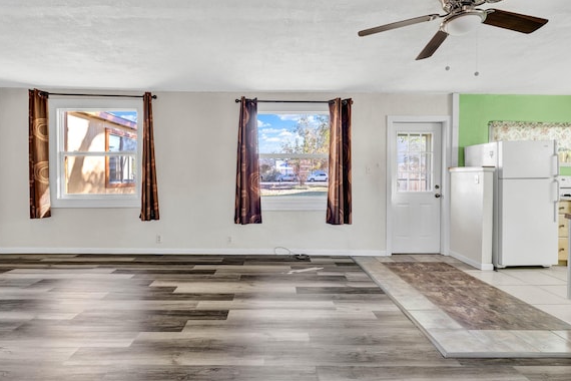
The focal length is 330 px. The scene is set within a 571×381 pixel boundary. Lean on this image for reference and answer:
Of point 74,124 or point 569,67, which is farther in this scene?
point 74,124

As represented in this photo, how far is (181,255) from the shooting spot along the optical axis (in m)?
4.74

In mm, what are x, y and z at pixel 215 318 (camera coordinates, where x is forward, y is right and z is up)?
(2636, -558, -1017)

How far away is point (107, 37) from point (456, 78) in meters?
3.96

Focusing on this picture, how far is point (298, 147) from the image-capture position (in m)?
4.96

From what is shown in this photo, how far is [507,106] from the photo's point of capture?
491 cm

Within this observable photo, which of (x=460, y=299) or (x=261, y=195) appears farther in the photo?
(x=261, y=195)

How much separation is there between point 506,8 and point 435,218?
3181 millimetres

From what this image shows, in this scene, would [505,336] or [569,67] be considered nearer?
[505,336]

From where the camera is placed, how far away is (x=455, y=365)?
6.73ft

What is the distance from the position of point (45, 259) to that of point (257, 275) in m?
3.00

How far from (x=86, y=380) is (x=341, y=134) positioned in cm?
389

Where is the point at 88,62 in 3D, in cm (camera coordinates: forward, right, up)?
(352, -218, 141)

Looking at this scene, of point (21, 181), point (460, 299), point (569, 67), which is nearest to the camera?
point (460, 299)

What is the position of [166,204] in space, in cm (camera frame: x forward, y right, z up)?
(476, -174, -20)

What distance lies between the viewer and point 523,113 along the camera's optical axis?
4.91 meters

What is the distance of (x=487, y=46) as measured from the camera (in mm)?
3179

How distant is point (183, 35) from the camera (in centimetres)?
287

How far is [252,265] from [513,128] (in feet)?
13.9

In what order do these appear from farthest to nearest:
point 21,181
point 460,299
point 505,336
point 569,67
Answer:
1. point 21,181
2. point 569,67
3. point 460,299
4. point 505,336

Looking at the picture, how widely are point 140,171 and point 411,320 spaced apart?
4.00m

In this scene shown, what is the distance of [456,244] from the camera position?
4.78m

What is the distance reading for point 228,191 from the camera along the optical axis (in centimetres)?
481
